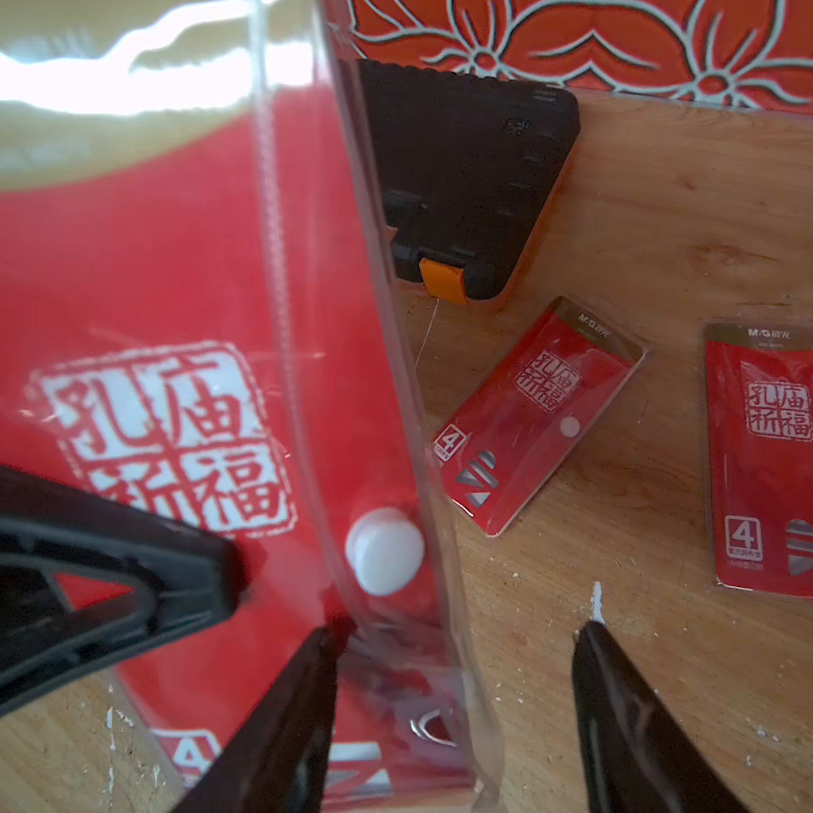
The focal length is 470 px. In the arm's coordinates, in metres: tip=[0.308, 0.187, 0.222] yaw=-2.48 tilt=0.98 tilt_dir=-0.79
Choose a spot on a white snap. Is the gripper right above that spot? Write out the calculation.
White snap: at (385, 551)
Spot straight below the gripper: (524, 658)
Offset right in the image ≈ -0.010 m
Offset up in the image ≈ 0.014 m
Image right, in the arm's axes = (cos(yaw), sin(yaw)) = (cos(-2.48), sin(-2.48)) = (-0.789, -0.614)
Image up, in the arm's axes = (-sin(yaw), cos(yaw)) = (0.614, -0.789)
Move = offset right * image right + offset up * image up = -0.010 * (-0.789, -0.614) + 0.014 * (0.614, -0.789) = (0.016, -0.005) m
Goal = tip + move = (0.308, 0.187) + (0.016, -0.005) = (0.324, 0.182) m
Length of the move = sqrt(0.016^2 + (-0.005)^2) = 0.017 m
Lined up (within 0.02 m)? 0.017 < 0.02, so yes
